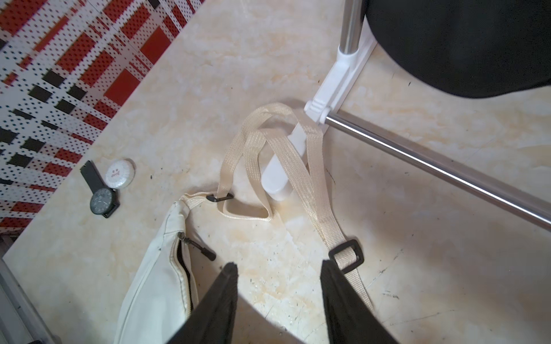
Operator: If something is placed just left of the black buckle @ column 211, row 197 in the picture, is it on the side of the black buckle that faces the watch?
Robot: Yes
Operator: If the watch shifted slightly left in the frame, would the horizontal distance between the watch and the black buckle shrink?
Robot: No
